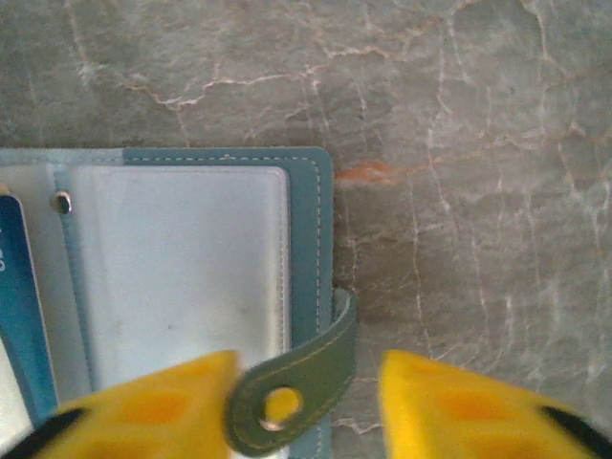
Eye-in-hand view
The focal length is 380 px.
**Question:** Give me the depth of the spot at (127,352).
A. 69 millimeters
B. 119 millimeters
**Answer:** B

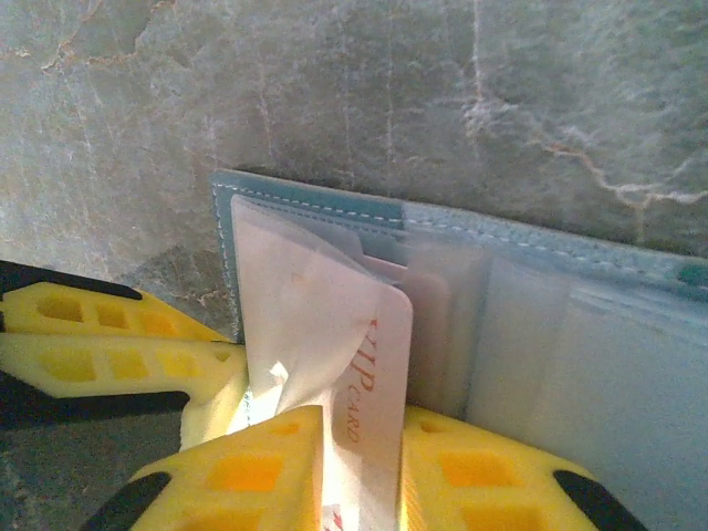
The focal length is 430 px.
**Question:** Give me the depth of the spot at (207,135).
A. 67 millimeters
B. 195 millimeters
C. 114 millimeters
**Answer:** C

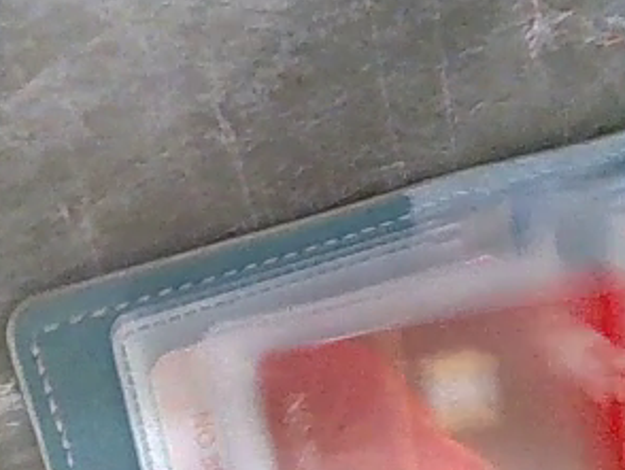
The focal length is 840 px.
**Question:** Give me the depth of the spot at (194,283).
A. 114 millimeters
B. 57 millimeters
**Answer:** A

